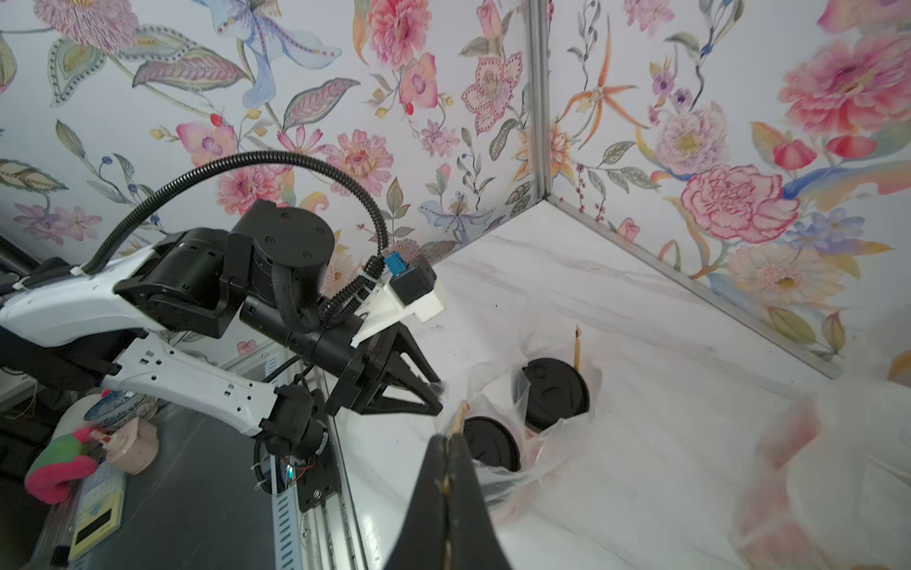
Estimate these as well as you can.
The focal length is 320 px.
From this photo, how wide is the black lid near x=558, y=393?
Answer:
Approximately 6.6 cm.
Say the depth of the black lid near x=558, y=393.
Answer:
Roughly 36.7 cm from the viewpoint.
